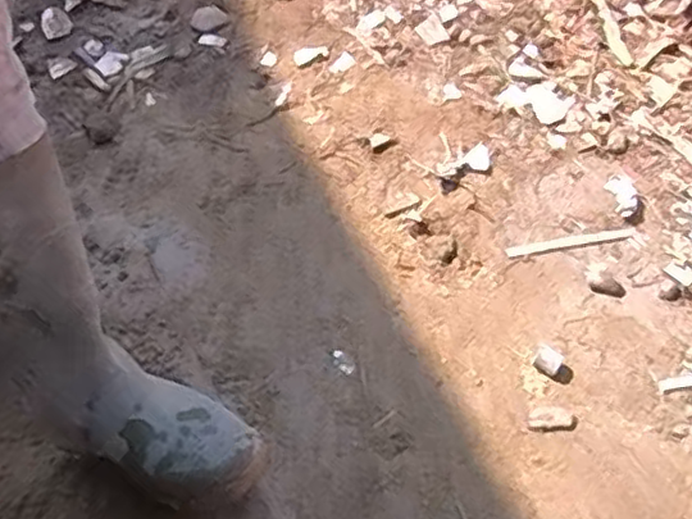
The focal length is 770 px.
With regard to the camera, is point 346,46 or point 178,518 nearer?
point 178,518

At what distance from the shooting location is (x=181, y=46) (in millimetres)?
1340

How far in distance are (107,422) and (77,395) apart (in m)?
0.036

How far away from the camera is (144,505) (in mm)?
825

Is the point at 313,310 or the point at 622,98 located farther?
the point at 622,98

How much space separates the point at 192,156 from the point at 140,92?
172mm

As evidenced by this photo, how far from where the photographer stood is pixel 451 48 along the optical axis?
4.373 ft

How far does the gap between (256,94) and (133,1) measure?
13.24 inches

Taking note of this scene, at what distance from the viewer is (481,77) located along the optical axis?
1.292m

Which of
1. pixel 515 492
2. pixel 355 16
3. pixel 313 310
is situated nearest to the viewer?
pixel 515 492

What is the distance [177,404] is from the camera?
2.494 ft

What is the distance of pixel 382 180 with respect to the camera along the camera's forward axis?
3.806ft

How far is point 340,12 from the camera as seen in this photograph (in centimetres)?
138.1

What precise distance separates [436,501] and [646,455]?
0.272 meters

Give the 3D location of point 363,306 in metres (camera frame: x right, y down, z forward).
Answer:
(0.024, 0.063, 1.034)

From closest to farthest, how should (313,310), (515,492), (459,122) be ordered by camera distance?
(515,492), (313,310), (459,122)

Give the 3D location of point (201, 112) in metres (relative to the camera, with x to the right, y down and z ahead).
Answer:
(-0.232, -0.239, 1.257)

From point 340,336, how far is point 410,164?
1.033ft

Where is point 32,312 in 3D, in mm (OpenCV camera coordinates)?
(-269, 45, 689)

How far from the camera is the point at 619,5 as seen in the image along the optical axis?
1372mm

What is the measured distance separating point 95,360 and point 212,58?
754 mm

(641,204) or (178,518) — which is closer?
(178,518)

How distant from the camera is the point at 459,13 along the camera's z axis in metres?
1.377
